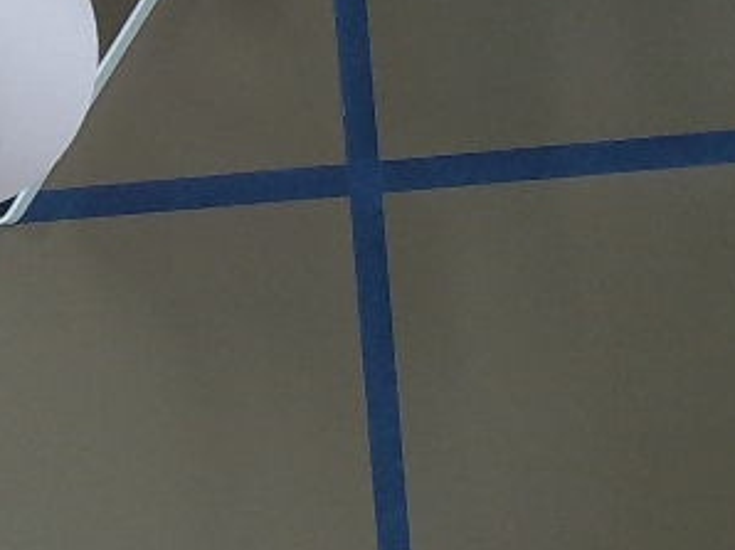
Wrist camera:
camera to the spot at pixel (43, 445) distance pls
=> 35.5 centimetres
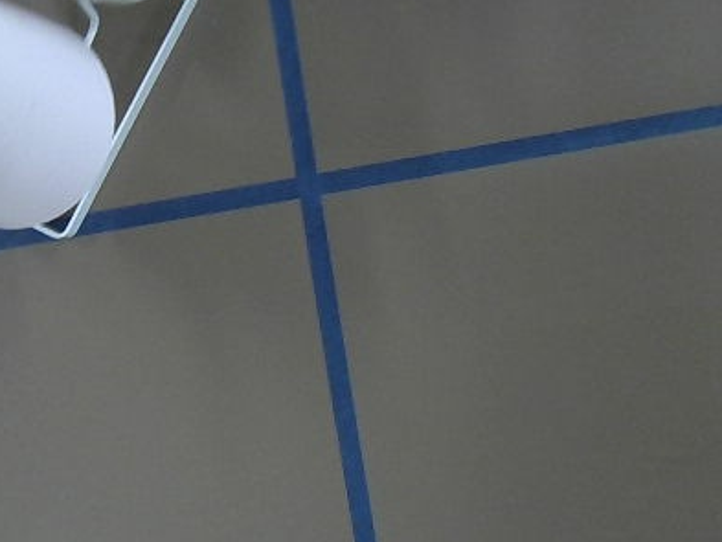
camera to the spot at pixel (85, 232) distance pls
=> 39.1 centimetres
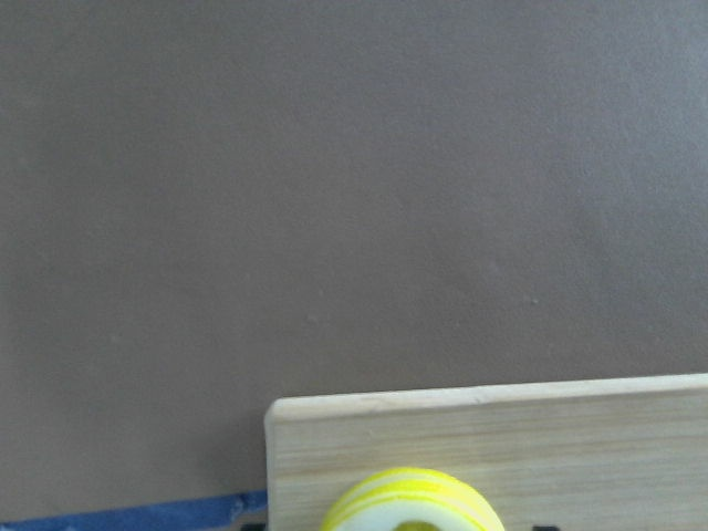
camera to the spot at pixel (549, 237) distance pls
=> 18.0 centimetres
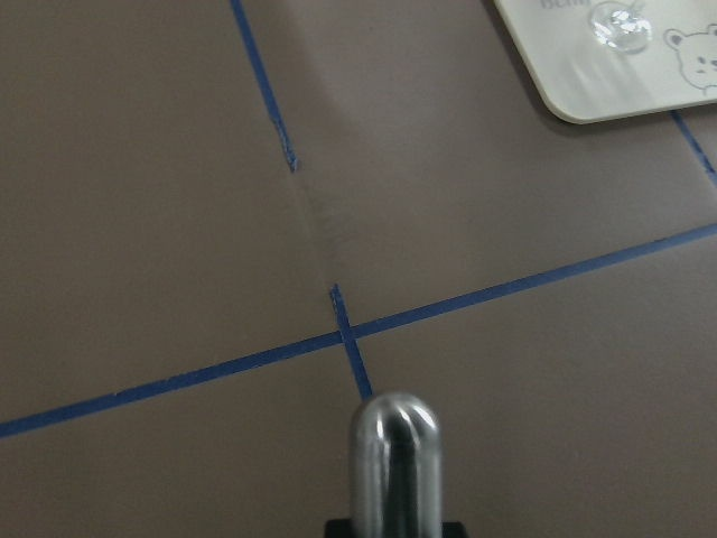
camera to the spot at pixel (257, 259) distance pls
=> 40.8 centimetres
